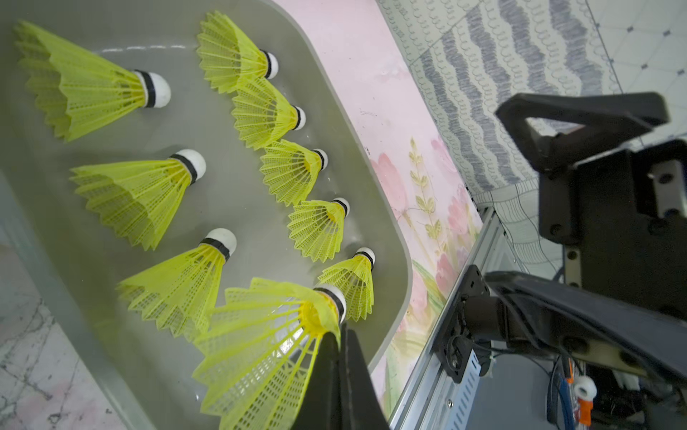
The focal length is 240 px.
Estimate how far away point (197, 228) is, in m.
0.216
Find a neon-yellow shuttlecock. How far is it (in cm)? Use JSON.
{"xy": [132, 193], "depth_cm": 15.0}
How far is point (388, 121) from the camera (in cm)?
43.2
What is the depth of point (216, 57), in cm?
24.8
